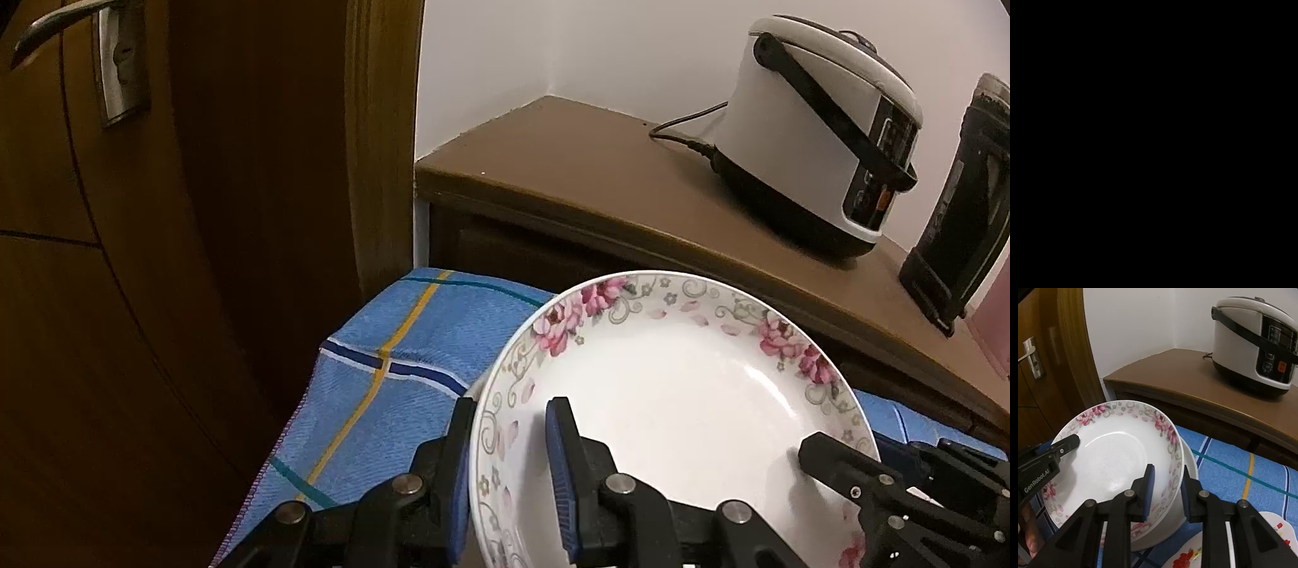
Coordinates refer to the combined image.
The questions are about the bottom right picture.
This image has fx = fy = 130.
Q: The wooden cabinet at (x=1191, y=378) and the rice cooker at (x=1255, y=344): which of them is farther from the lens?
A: The wooden cabinet.
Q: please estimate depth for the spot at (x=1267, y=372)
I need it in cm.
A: 15.8 centimetres.
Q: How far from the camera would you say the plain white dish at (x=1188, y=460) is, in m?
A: 0.169 metres.
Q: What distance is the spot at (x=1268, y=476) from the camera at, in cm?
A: 13.5 centimetres.
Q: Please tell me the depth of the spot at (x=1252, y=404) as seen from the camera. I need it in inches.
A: 7.4 inches.
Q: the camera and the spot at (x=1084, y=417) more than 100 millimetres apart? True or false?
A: True.
